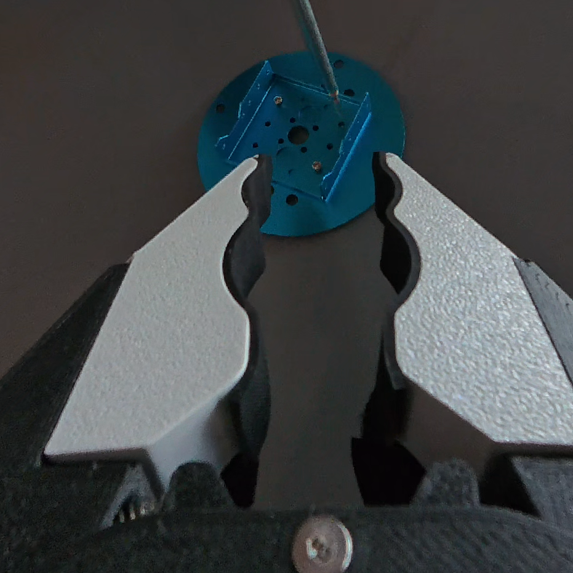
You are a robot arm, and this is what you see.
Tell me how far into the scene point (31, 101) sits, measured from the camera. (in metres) 0.220 metres
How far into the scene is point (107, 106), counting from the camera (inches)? 8.3 inches
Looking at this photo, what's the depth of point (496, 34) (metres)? 0.176 metres
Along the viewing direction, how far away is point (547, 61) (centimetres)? 16.8 centimetres
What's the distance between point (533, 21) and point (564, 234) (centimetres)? 9.0 centimetres
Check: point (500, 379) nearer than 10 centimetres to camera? yes
